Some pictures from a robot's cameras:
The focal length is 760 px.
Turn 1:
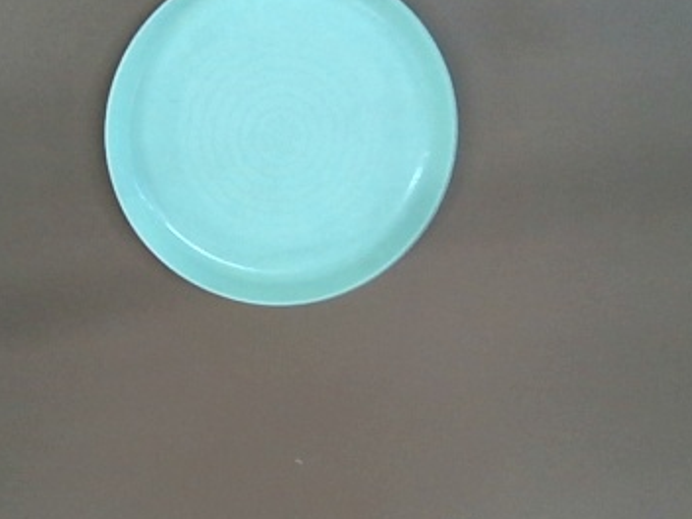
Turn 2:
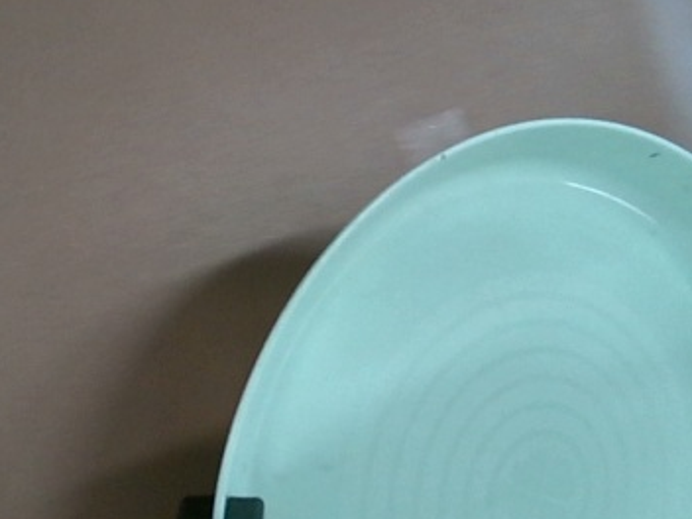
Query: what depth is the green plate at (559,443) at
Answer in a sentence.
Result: The green plate at (559,443) sits about 192mm away.
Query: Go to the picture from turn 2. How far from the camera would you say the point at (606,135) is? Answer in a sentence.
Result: The point at (606,135) sits about 181mm away.
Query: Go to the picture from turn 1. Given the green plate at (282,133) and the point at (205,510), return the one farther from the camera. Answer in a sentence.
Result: The point at (205,510) is the more distant one.
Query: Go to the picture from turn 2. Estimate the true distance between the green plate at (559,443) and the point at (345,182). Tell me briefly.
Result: Around 95mm, point to point.
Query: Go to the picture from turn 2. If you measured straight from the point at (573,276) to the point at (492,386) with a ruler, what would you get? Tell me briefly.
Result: Roughly 35mm.
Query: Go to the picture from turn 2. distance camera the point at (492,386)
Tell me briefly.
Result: Roughly 182mm from the viewpoint.
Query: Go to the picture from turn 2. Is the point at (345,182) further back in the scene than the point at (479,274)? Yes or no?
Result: yes
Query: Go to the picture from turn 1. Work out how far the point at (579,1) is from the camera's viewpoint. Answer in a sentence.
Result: It's roughly 419mm from the lens.
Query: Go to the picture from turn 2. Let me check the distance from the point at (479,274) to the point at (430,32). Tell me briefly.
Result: Looks like 104mm.
